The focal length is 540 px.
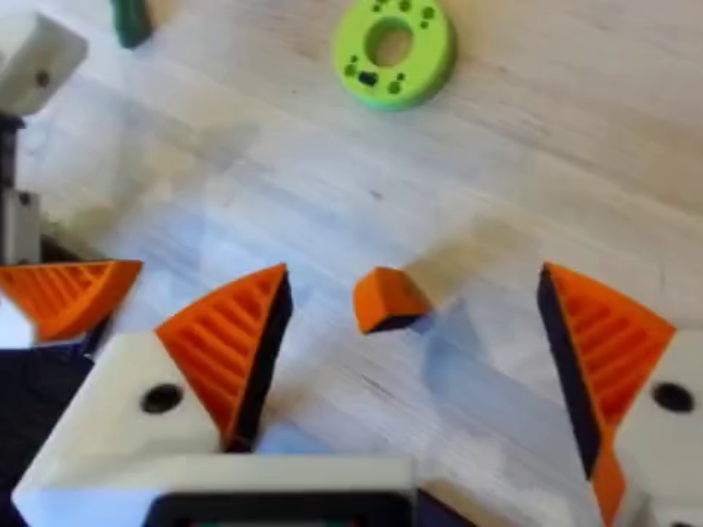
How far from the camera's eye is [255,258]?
1.430ft

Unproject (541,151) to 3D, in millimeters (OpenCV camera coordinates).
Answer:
(130, -77, 355)

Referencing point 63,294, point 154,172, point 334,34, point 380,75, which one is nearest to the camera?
point 63,294

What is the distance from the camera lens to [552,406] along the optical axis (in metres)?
0.341

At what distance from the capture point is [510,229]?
0.360 m

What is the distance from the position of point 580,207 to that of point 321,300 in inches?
7.81

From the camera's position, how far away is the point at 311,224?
419 mm

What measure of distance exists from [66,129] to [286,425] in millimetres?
347

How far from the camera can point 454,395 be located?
1.204 feet

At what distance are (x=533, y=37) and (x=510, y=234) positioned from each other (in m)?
0.140

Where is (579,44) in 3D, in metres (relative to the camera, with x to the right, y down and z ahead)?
(0.155, -0.150, 0.350)

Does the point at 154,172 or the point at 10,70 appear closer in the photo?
the point at 10,70

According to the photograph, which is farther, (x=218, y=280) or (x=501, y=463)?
(x=218, y=280)

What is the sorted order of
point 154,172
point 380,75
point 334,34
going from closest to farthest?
point 380,75
point 334,34
point 154,172

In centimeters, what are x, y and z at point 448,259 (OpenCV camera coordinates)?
(6.9, -0.3, 37.5)

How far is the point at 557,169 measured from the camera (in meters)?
0.350

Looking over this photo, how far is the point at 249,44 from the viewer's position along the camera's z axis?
453 millimetres

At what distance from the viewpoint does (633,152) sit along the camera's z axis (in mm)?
332

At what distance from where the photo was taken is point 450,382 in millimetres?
369

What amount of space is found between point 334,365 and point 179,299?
0.491ft

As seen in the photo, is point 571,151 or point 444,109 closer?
point 571,151

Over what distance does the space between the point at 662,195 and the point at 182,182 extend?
0.371m

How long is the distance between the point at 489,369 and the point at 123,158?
14.38 inches
